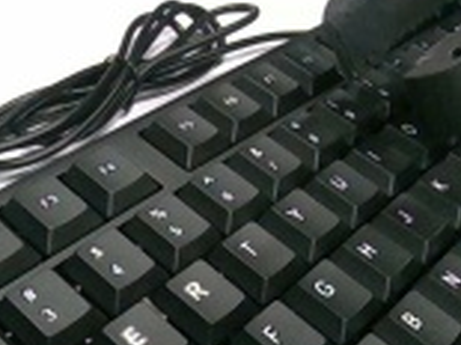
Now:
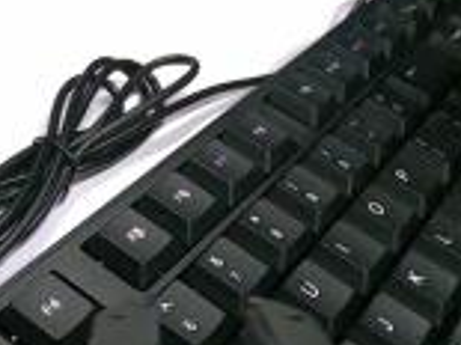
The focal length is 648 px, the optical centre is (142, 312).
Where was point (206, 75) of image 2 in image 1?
[265, 22]
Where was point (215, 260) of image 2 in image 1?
[255, 151]
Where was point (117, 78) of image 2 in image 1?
[183, 20]
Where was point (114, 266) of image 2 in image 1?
[165, 148]
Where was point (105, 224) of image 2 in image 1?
[161, 116]
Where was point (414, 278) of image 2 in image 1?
[438, 185]
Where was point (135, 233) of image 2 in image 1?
[186, 124]
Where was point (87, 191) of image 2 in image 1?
[148, 109]
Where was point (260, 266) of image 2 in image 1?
[295, 160]
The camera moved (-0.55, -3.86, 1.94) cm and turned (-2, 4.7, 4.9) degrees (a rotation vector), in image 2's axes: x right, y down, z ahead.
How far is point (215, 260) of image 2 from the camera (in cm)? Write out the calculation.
Match in image 1: (255, 151)
Lens distortion: small
Corrected for the turn = (255, 151) rotated by (2, -4.7, -4.9) degrees = (187, 122)
Parallax in y = 122 - 260 = -138 px
Pixels from centre = 122 - 312 = -190 px
Depth = (focal length * move down - pixels from centre * move ahead) / parallax = (648 * (-3.86) - (-190) * 1.94) / (-138) = (-2501.28 - (-368.6)) / (-138) = -2132.68 / (-138) = 15.5 cm
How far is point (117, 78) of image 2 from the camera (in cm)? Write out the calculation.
Match in image 1: (183, 20)
Lens distortion: small
Corrected for the turn = (183, 20) rotated by (2, -4.7, -4.9) degrees = (104, -8)
Parallax in y = -8 - 78 = -86 px
Pixels from centre = -8 - 312 = -320 px
Depth = (focal length * move down - pixels from centre * move ahead) / parallax = (648 * (-3.86) - (-320) * 1.94) / (-86) = (-2501.28 - (-620.8)) / (-86) = -1880.48 / (-86) = 21.9 cm
